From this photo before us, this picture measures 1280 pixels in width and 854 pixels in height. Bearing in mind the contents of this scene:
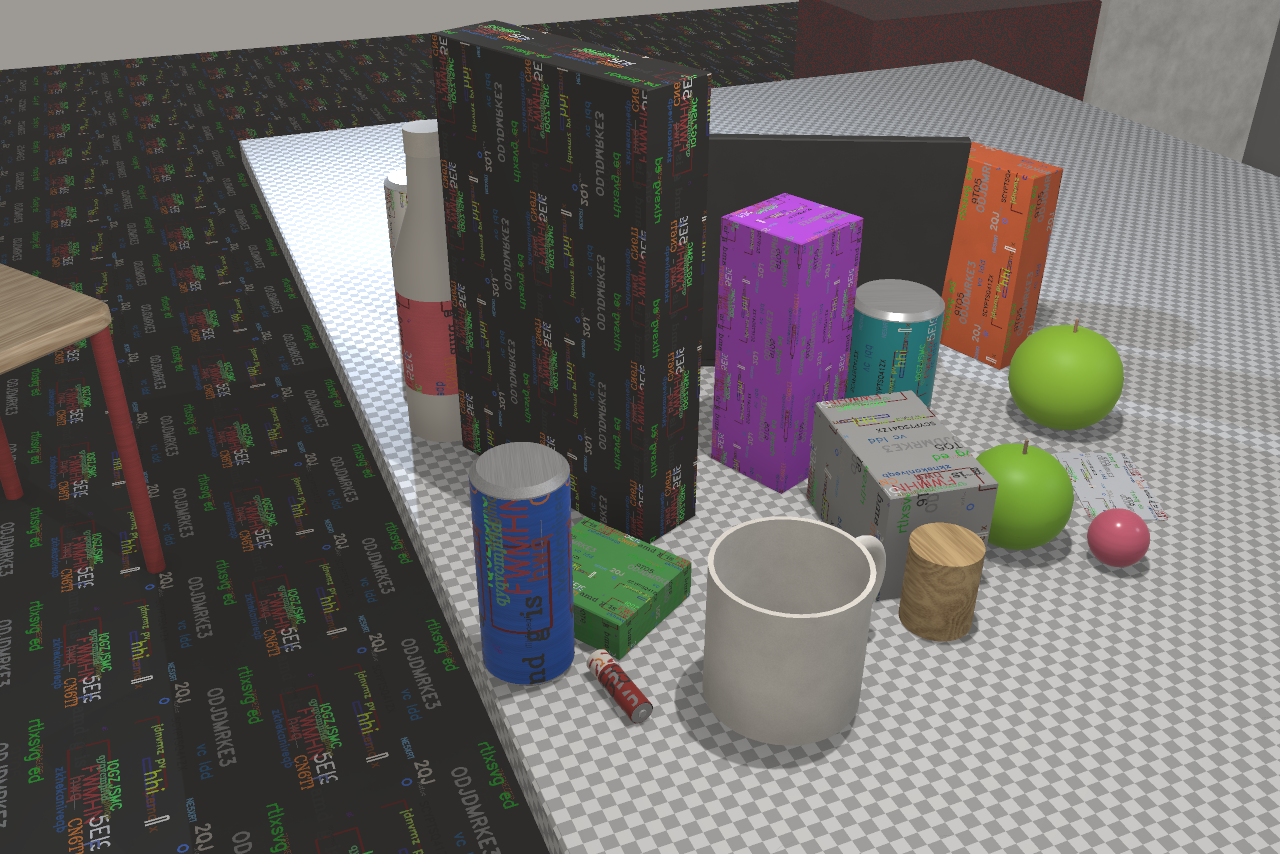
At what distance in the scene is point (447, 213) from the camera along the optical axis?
813 mm

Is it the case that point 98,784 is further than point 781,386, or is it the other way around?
point 98,784

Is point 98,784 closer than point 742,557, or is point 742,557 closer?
point 742,557

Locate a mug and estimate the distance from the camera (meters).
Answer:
(784,653), 0.618 meters

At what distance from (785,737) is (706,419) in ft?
1.132

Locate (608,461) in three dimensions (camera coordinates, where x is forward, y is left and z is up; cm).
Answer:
(79.1, 2.0, -2.2)

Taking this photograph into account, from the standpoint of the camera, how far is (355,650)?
71.02 inches

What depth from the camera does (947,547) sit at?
71.2 cm

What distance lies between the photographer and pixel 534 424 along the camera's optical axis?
0.833m

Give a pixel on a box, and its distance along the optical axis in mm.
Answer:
(781,332), 801 mm

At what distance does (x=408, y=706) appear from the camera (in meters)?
1.704

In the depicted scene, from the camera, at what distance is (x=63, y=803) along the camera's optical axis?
155.0 centimetres

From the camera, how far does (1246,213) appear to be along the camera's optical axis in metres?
1.341

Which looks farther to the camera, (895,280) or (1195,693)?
(895,280)

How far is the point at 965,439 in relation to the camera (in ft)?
3.030

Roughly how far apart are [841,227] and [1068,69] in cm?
205.7

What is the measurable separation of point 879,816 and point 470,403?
0.419 m

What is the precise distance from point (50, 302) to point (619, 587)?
4.449 ft

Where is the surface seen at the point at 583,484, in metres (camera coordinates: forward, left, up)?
(0.820, 0.038, -0.039)
